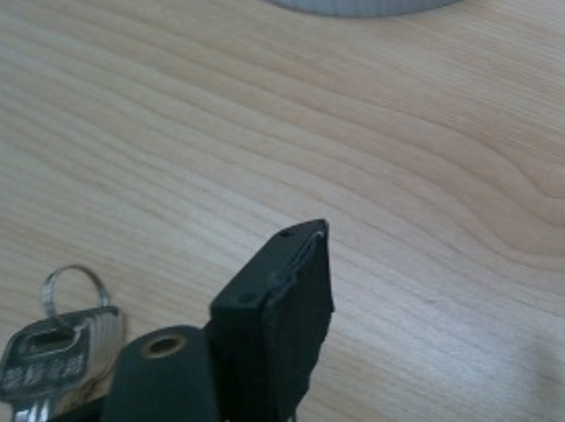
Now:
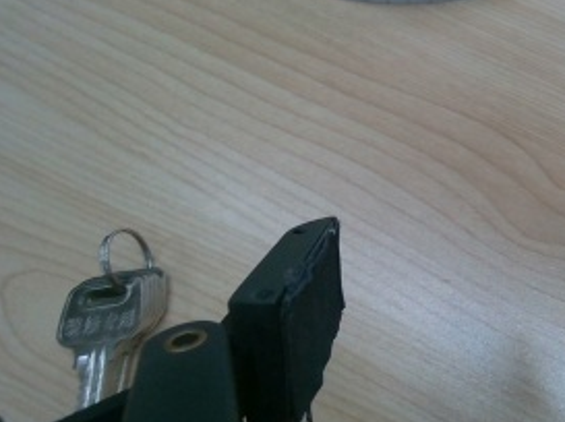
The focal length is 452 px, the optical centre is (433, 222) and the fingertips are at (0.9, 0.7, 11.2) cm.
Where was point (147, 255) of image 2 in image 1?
[102, 293]
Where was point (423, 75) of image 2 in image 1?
[397, 87]
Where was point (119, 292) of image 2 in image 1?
[66, 336]
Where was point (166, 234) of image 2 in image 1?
[123, 268]
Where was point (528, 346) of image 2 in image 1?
[523, 368]
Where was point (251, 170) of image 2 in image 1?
[216, 195]
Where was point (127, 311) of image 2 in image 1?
[75, 356]
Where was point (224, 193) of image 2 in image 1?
[188, 220]
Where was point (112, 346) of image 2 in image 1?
[57, 398]
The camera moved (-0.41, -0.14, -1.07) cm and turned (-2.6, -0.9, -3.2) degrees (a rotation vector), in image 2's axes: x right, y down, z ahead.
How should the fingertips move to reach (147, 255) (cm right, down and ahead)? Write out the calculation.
Same point in image 1: (102, 293)
Lens distortion: small
Corrected for the turn = (102, 293) rotated by (2.6, 0.9, 3.2) degrees = (112, 253)
Parallax in x = 112 − 147 = -35 px
Pixels from centre = 112 − 433 = -321 px
Depth = (focal length × move right − pixels from centre × move ahead) / parallax = (452 × (-0.41) − (-321) × (-1.07)) / (-35) = (-185.32 − 343.47) / (-35) = -528.79 / (-35) = 15.1 cm
Right of the camera = (x − centre x) × depth / focal length = (147 − 433) × 15.1 / 452 = -9.6 cm
Down from the camera = (y − centre y) × depth / focal length = (255 − 222) × 15.1 / 452 = 1.1 cm
From the fingertips = (right, down, depth) − fingertips = (-9.6, 1.1, 15.1) − (0.9, 0.7, 11.2) = (-10.5, 0.4, 3.9) cm
Is that point where the fingertips would close? no
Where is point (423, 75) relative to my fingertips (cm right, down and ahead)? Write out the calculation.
Same point in image 1: (397, 87)
Lens distortion: small
Corrected for the turn = (397, 87) rotated by (2.6, 0.9, 3.2) degrees = (412, 63)
Parallax in y = 63 − 75 = -12 px
Pixels from centre = 63 − 222 = -159 px
Depth = (focal length × move down − pixels from centre × move ahead) / parallax = (452 × (-0.14) − (-159) × (-1.07)) / (-12) = (-63.28 − 170.13) / (-12) = -233.41 / (-12) = 19.5 cm
Right of the camera = (x − centre x) × depth / focal length = (423 − 433) × 19.5 / 452 = -0.4 cm
Down from the camera = (y − centre y) × depth / focal length = (75 − 222) × 19.5 / 452 = -6.3 cm
From the fingertips = (right, down, depth) − fingertips = (-0.4, -6.3, 19.5) − (0.9, 0.7, 11.2) = (-1.3, -7.0, 8.3) cm
Is that point where the fingertips would close? no
